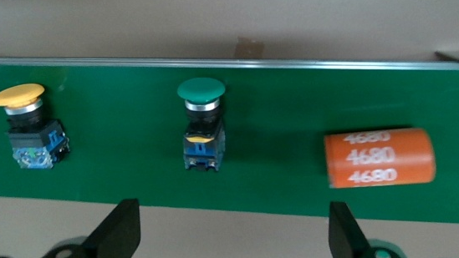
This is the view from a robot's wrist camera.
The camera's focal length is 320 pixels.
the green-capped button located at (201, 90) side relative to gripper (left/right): left
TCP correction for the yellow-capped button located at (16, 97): left by 19.7 cm, up by 4.2 cm
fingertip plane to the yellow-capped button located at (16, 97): 12.0 cm
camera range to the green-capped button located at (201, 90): 26.8 cm
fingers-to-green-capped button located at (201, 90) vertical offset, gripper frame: up by 4.9 cm
